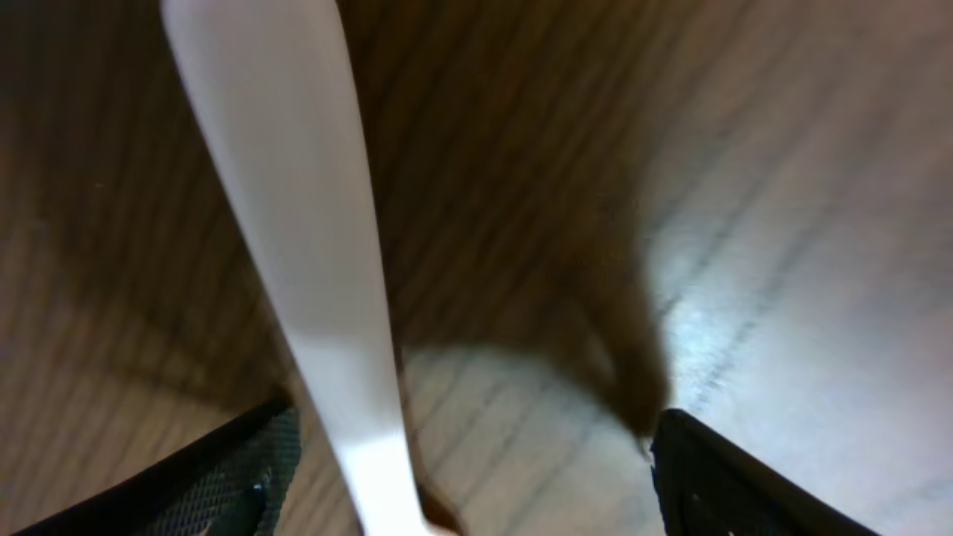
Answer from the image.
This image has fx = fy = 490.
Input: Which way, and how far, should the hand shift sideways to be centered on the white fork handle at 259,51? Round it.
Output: Left by 3 centimeters.
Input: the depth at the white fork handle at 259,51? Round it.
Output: 6 centimeters.
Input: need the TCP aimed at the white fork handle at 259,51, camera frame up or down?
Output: Up.
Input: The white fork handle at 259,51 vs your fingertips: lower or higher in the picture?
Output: Higher.
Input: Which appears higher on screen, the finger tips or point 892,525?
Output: The finger tips.
